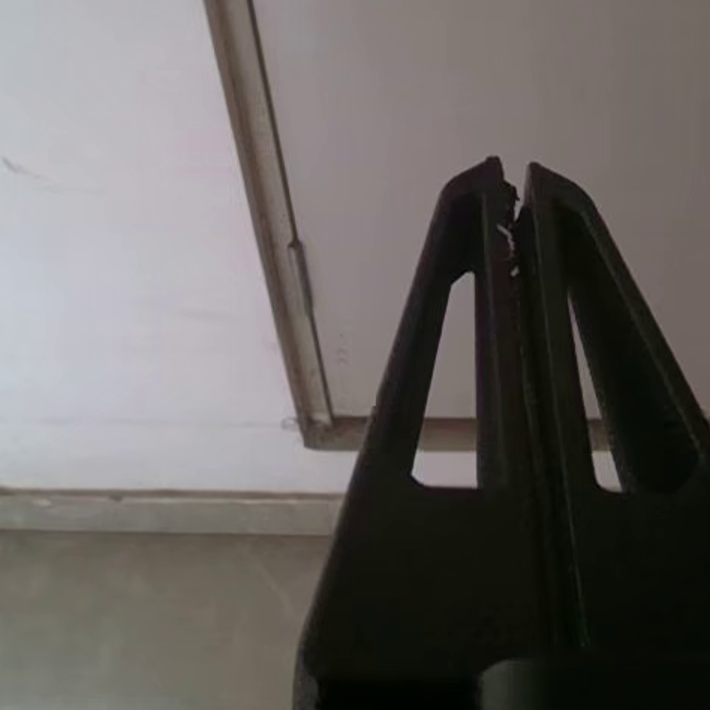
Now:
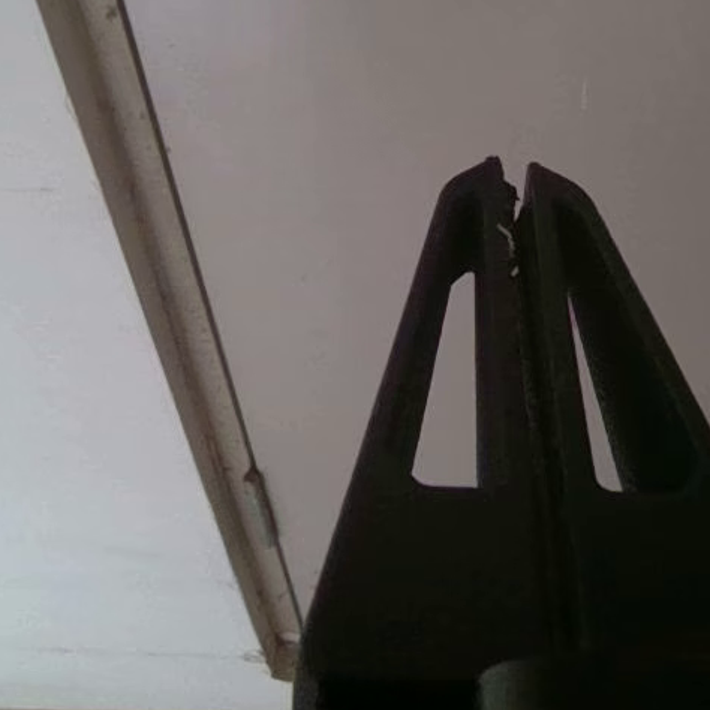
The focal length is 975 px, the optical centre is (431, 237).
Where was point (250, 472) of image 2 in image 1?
[293, 243]
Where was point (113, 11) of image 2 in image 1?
out of view
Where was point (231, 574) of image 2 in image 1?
[275, 336]
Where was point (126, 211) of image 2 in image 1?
out of view
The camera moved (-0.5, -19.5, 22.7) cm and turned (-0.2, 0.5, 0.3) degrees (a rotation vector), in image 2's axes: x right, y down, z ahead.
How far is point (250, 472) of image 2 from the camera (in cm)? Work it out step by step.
Same point in image 1: (293, 243)
Lens distortion: small
With the camera's turn undone = (293, 243) rotated by (0.2, -0.5, -0.3) degrees = (284, 240)
Parallax in y = 240 − 472 = -232 px
Pixels from centre = 240 − 237 = 3 px
Depth = (focal length × move down − pixels from centre × move ahead) ÷ parallax = (975 × (-19.5) − 3 × 22.7) ÷ (-232) = (-19012.5 − 68.1) ÷ (-232) = -19080.6 ÷ (-232) = 82.2 cm
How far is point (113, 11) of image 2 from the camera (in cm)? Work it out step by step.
Same point in image 1: out of view, so can't triangulate
Depth by eye ≈ 54.8 cm
